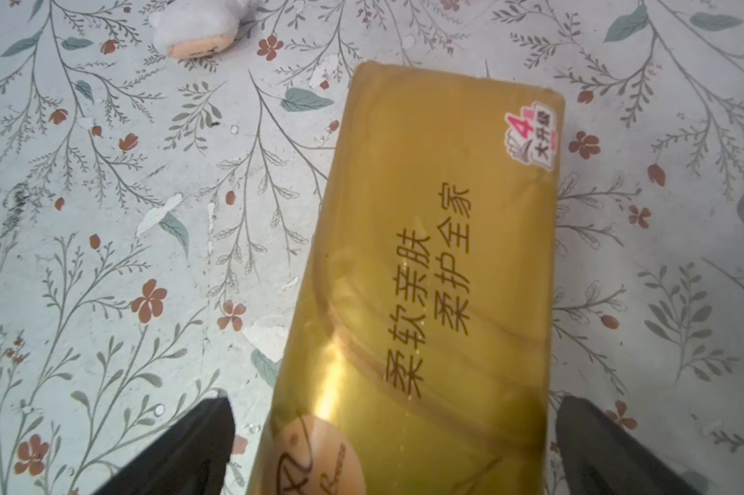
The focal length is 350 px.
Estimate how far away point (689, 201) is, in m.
0.186
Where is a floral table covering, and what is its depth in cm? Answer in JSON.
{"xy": [114, 178], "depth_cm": 21.2}
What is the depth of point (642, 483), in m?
0.072
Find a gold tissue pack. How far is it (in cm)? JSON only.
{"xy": [403, 439], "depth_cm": 8.8}
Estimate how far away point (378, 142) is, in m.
0.117
